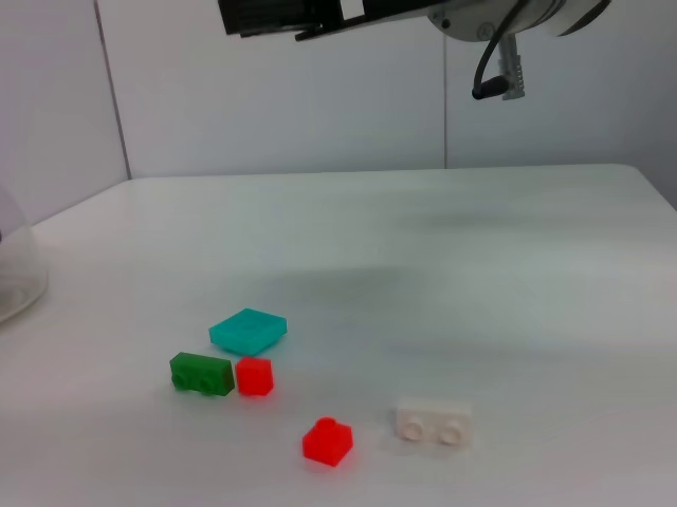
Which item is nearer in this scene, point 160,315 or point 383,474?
point 383,474

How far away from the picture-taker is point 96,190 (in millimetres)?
751

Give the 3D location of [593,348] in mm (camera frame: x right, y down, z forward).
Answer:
(136, 47, 337)

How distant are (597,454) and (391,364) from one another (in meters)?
0.110

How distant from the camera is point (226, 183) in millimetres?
749

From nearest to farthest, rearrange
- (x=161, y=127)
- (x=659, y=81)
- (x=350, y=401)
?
(x=350, y=401), (x=659, y=81), (x=161, y=127)

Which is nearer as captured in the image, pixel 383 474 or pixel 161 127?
pixel 383 474

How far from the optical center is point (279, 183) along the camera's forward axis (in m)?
0.728

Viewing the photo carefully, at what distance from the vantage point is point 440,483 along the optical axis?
0.250 m

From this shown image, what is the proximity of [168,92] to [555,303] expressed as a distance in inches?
21.80

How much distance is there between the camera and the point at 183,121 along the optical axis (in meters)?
0.783

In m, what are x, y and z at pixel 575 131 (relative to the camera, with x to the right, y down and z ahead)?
(0.269, -0.140, 0.717)

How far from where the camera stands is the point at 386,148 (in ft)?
2.488

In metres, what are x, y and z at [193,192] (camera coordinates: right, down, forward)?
(-0.155, -0.073, 0.718)

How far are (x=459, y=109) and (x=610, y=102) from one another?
0.521ft

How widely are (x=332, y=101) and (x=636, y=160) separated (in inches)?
13.51

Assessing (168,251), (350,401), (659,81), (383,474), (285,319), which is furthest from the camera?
(659,81)

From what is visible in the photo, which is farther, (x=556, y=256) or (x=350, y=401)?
(x=556, y=256)

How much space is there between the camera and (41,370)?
362 mm

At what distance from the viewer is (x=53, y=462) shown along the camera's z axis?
0.928 feet

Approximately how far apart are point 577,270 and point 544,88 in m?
0.344

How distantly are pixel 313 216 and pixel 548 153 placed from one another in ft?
0.991

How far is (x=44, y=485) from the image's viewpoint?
0.269 m
